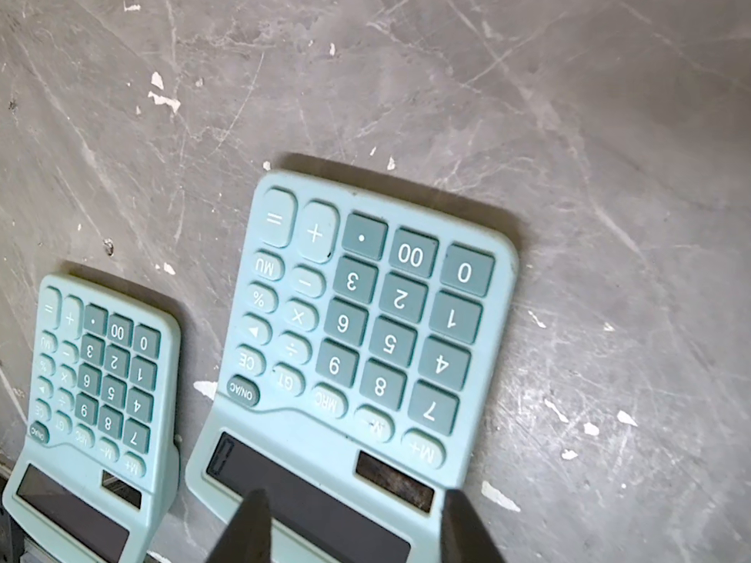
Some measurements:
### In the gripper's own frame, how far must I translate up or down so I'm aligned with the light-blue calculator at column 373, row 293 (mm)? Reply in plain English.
The up/down move of the end effector in its own frame that lines it up with the light-blue calculator at column 373, row 293 is 31 mm down.

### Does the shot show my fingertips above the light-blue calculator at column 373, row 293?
No.

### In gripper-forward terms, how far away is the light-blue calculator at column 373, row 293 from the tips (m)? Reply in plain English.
The approach-axis offset between the TCP and the light-blue calculator at column 373, row 293 is 0.114 m.

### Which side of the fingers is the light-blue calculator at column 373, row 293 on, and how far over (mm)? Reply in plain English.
In the left-right direction, the light-blue calculator at column 373, row 293 is displaced from the claw by 11 mm to the right.

